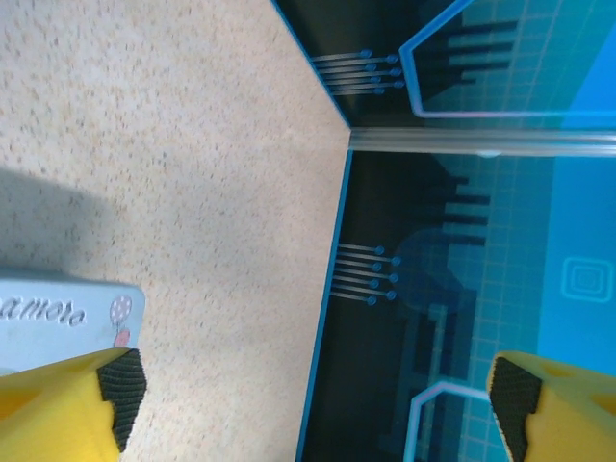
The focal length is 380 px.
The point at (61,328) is 7.6 cm above the table.
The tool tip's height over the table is 23.2 cm.
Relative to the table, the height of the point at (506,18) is 28.2 cm.
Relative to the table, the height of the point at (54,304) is 7.6 cm.
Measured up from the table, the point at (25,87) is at 0.0 cm.
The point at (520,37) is 30.4 cm above the table.
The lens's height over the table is 26.3 cm.
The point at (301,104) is 0.0 cm above the table.
